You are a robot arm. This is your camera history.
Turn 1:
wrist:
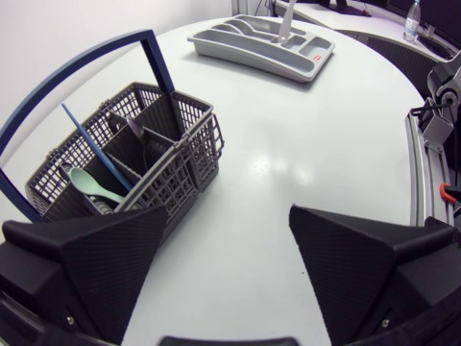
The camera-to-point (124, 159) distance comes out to 243 mm.
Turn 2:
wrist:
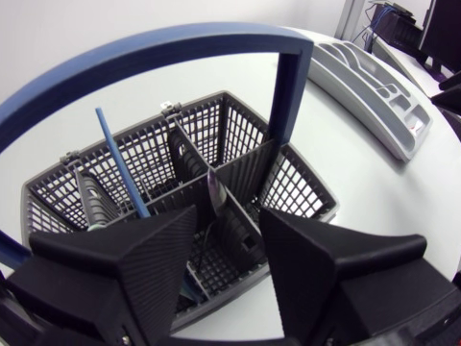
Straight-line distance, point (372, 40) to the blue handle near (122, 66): 1432 mm.
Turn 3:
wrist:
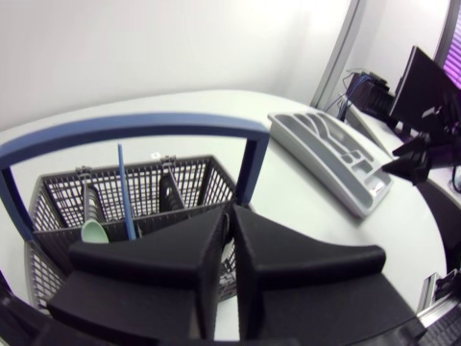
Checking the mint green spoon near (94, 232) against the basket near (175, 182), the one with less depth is the mint green spoon.
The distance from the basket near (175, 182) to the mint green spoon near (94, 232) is 107 mm.
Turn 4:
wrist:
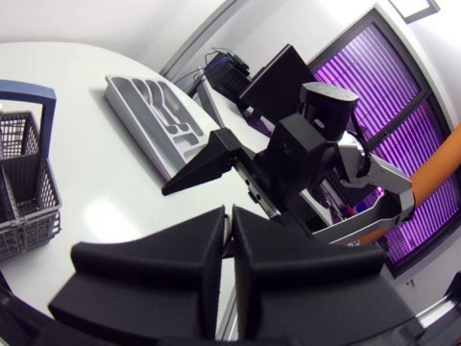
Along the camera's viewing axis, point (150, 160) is 503 mm out.
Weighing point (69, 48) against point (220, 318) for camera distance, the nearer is point (220, 318).
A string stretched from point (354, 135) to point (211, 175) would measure 204 mm.
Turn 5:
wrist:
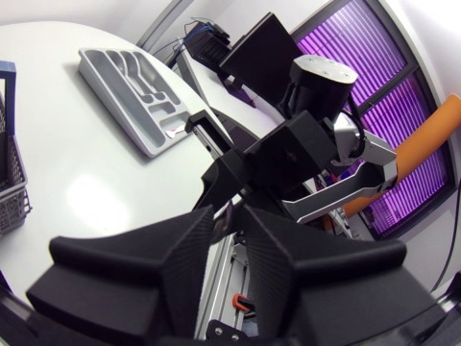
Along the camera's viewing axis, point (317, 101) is 191 mm out.
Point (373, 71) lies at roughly 1903 mm from the camera.
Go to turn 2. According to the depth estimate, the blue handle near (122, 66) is 56 mm from the camera.
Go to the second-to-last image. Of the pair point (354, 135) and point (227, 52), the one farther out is point (227, 52).
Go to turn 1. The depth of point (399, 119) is 375 mm.
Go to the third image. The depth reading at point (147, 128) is 114 mm.
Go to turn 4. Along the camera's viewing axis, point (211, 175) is 229 mm out.
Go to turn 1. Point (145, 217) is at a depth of 83 mm.
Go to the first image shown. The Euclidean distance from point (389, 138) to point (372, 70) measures 299 mm.
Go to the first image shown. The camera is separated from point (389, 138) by 345 mm.
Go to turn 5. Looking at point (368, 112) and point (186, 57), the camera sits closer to point (186, 57).
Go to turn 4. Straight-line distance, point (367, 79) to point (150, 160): 2463 mm.
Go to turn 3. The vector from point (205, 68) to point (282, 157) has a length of 419 mm.
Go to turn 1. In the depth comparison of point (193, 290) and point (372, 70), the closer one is point (193, 290).
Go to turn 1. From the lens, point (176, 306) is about 218 mm away.
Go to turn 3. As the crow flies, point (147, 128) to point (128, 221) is 95 mm.
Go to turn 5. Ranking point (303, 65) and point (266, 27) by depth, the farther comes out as point (266, 27).
